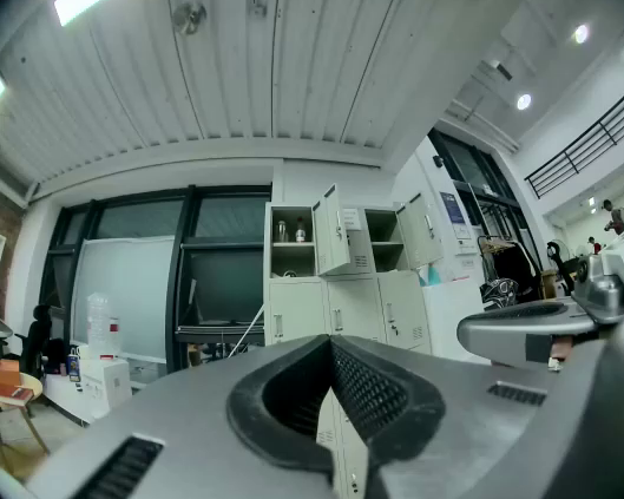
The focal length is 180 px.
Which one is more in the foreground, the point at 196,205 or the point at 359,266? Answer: point at 359,266
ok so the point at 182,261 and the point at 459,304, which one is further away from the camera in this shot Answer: point at 182,261
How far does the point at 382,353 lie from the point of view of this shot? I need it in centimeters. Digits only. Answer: 7.5
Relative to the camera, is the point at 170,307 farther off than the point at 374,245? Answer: Yes.
